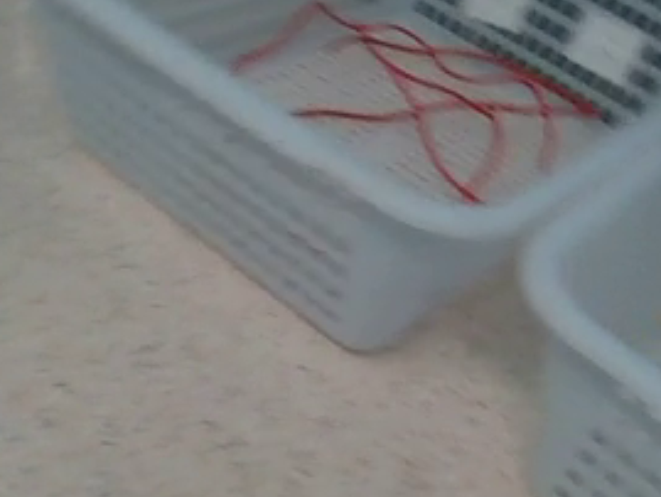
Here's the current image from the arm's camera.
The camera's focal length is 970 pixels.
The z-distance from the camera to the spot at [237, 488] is 33.3 cm.
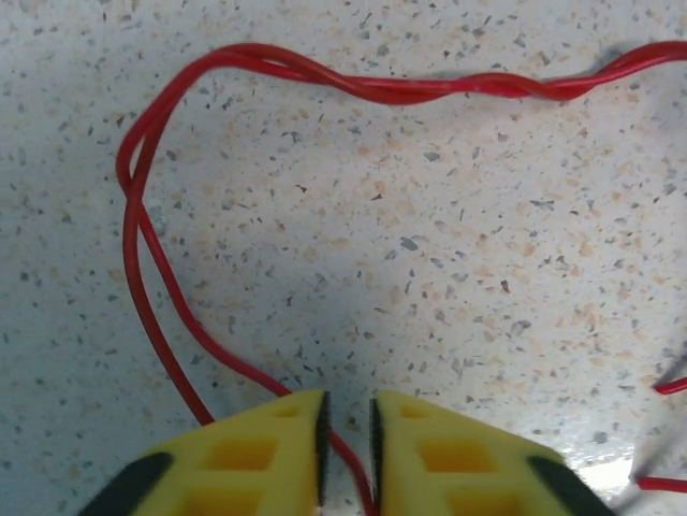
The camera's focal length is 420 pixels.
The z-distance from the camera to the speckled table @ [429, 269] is 11.7 cm.
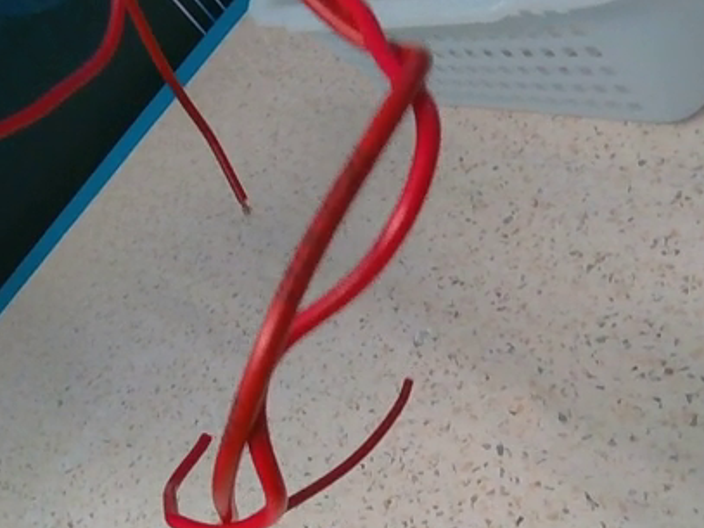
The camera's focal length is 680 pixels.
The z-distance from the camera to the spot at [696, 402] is 23.1 cm.
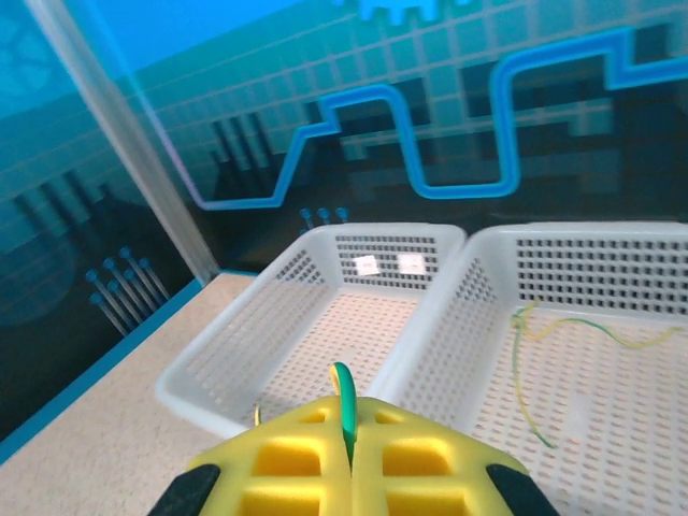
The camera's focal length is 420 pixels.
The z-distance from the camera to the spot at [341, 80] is 51.1 cm.
